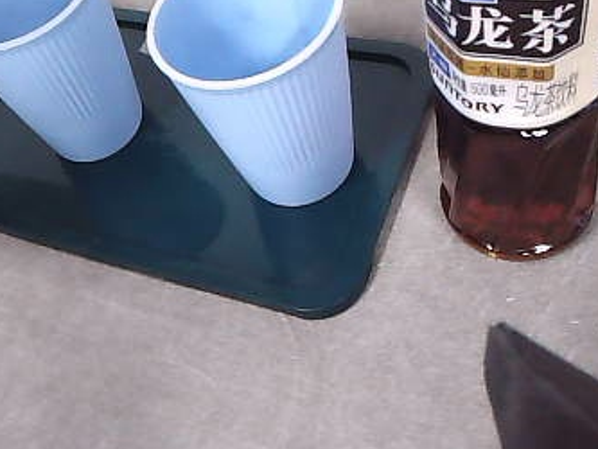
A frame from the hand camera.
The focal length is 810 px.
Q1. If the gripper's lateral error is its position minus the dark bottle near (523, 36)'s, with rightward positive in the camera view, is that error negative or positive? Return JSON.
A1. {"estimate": "negative"}

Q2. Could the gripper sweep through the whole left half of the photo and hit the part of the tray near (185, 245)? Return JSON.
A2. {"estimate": "yes"}

